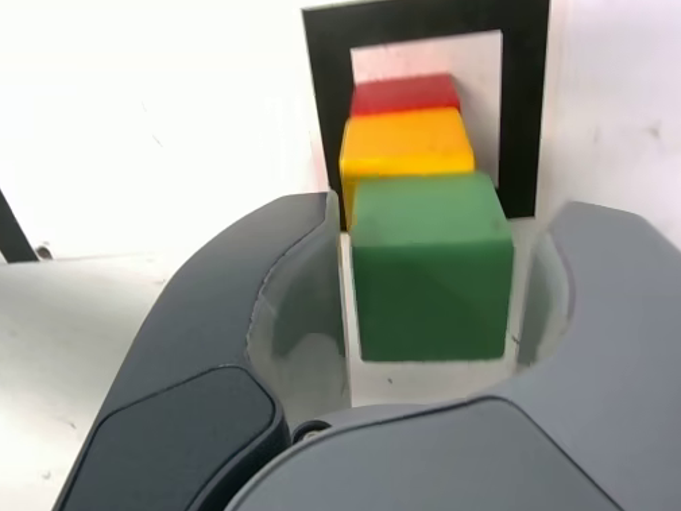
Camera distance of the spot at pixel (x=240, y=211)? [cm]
26.4 centimeters.
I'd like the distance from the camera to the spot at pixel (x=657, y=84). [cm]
The spot at pixel (x=657, y=84) sits about 21.8 centimeters away.
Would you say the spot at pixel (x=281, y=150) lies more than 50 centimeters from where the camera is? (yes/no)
No
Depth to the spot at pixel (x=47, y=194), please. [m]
Its depth is about 0.266 meters.
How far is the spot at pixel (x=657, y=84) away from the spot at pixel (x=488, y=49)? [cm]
They're about 7.2 centimeters apart.
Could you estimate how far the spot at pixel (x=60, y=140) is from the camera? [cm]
Somewhere near 24.9 centimeters.
